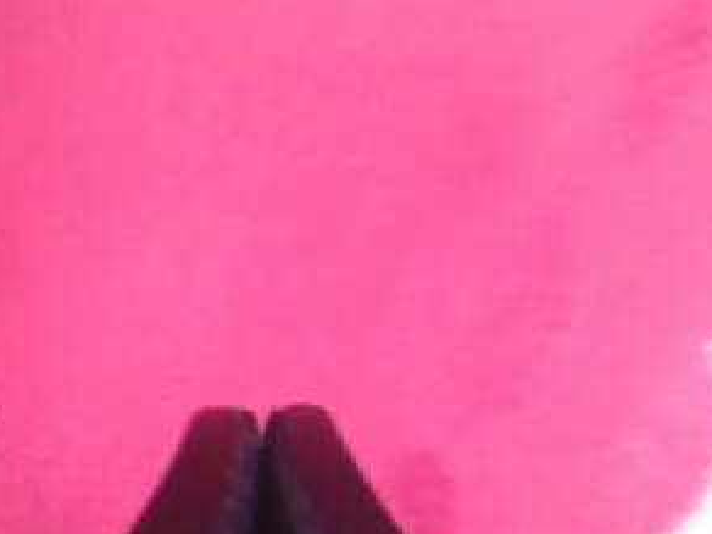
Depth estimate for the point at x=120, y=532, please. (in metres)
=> Its depth is about 0.173 metres.
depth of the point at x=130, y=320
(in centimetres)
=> 16.8 centimetres or so.
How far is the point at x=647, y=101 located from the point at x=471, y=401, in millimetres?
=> Straight line: 48 millimetres.
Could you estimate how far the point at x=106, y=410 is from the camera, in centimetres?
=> The point at x=106, y=410 sits about 17.0 centimetres away.
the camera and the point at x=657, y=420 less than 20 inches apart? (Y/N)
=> Y
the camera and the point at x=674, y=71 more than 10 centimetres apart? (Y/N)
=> Y
